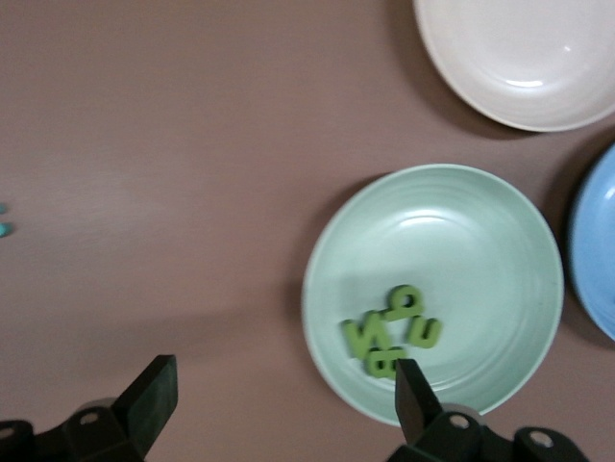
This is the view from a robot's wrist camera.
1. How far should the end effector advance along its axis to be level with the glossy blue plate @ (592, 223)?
13.4cm
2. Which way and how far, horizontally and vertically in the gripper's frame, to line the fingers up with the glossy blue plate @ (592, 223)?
23.3cm right and 6.0cm up
